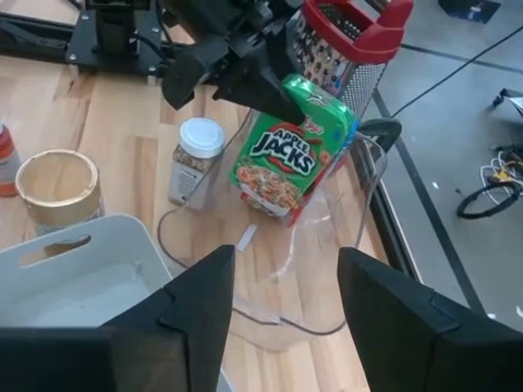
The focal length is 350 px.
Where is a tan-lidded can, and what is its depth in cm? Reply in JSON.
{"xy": [59, 186], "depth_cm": 27.8}
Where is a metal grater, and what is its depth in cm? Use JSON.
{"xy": [349, 80], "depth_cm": 39.6}
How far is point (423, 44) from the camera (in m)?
2.95
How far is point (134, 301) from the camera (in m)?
0.34
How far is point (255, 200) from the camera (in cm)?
40.1
